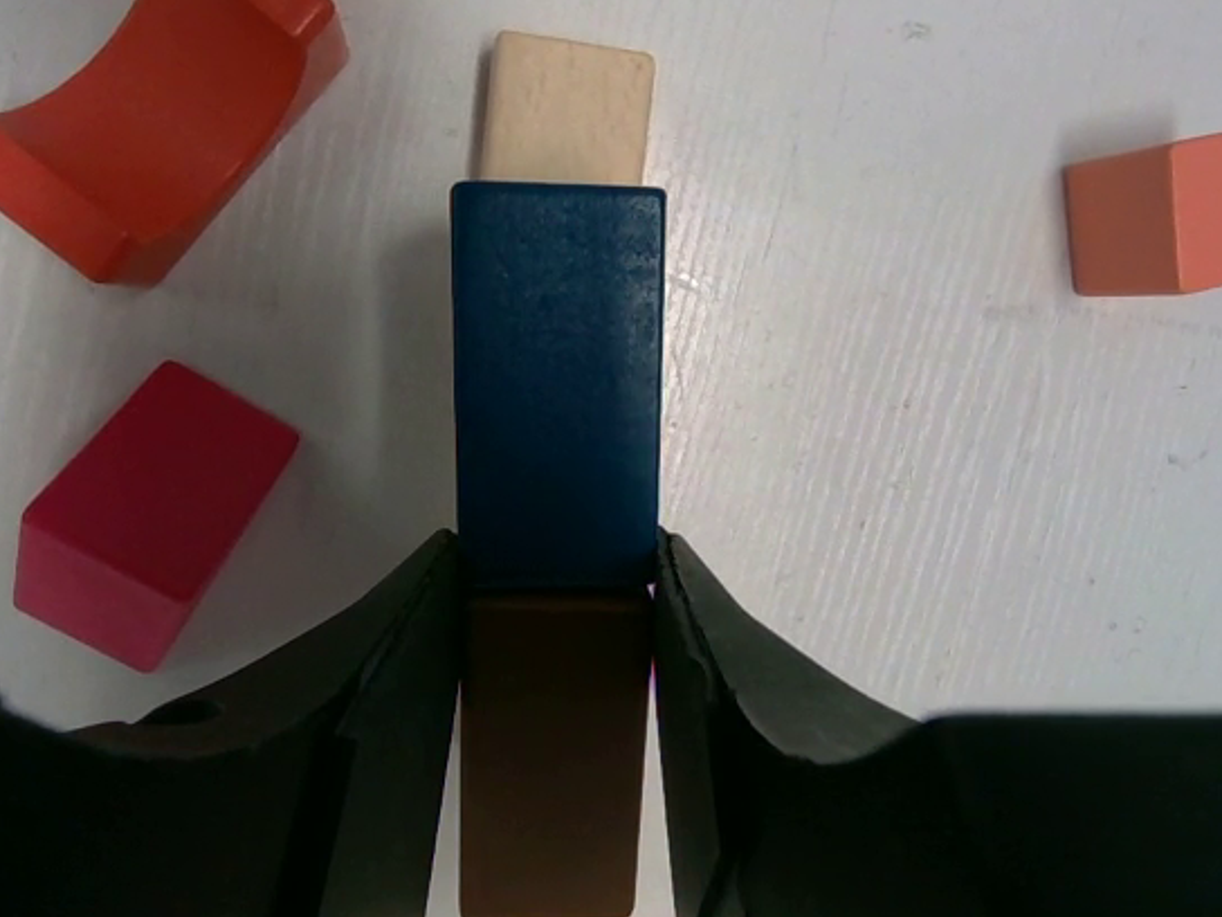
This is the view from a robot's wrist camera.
Input: Is the red block @ (126, 540) narrow enough for fingers limited to a 2 cm opening? Reply YES or NO.
Output: NO
Input: Moving the pale tan block @ (569, 104) toward the red block @ (126, 540): up or down, as seen in the picture?
Output: down
Input: Determine if the blue block @ (555, 261) sits right or left of the red-orange block @ (1198, 214) in the picture.
Output: left
Input: From the camera's view, compared with the red-orange block @ (1198, 214), is the red block @ (126, 540) right or left?
Output: left
Input: If the pale tan block @ (569, 104) stays put, which way does the red-orange block @ (1198, 214) go to reach it, right or left?
Output: left
Input: Is the blue block @ (555, 261) narrow enough to fit between gripper fingers opened all the way to 1 cm? Reply YES or NO.
Output: NO
